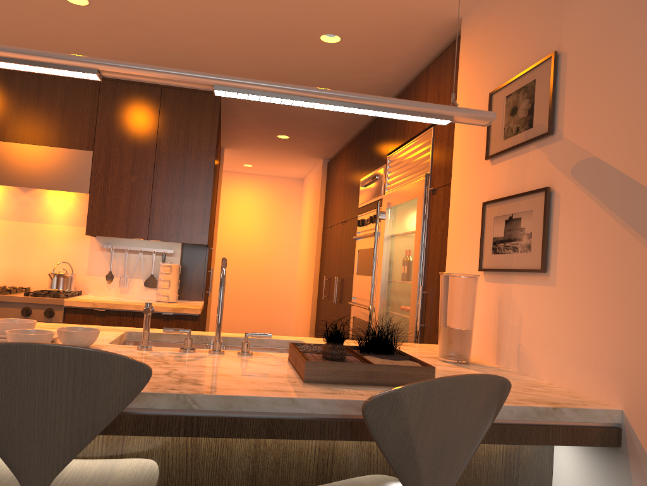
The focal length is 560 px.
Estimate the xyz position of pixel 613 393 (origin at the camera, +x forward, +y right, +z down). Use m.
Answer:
(1.58, 0.82, 0.42)

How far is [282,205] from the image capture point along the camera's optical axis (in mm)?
8256

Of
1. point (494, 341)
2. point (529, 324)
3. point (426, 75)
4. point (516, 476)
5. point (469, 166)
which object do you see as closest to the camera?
point (516, 476)

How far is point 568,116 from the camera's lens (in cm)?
190

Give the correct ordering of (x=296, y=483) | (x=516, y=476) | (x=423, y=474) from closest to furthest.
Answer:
(x=423, y=474), (x=296, y=483), (x=516, y=476)

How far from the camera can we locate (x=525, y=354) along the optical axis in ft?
6.69

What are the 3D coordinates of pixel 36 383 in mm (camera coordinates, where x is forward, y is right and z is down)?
(1105, -565, 276)

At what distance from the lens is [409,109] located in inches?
80.8

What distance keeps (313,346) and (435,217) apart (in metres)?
1.48

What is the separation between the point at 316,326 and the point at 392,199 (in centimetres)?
297

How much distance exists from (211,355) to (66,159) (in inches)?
112

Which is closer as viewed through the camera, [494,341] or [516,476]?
[516,476]

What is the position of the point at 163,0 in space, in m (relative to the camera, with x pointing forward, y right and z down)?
(2.96, -0.85, -1.28)

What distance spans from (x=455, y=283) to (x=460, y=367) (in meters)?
0.32

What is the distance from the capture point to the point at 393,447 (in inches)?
42.1

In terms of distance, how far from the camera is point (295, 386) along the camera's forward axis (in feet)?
4.94

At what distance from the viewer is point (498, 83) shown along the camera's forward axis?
2.43 meters

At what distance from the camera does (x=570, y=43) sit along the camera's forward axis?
1928mm

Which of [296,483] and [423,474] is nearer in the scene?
[423,474]

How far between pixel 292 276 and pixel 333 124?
3.52m

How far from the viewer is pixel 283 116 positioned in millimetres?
5014

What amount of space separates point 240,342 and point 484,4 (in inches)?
76.1

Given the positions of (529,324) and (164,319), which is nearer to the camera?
(529,324)
